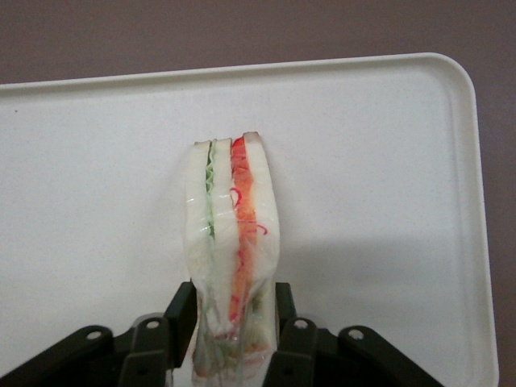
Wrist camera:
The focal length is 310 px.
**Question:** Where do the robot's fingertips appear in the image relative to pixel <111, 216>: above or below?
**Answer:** below

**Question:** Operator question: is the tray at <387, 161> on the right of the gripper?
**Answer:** yes

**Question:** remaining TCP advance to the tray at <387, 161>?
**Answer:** 0.077 metres

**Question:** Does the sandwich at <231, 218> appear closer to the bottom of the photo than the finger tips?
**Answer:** no

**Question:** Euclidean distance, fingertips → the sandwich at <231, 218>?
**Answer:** 0.044 metres

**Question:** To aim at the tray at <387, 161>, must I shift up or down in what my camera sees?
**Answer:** up

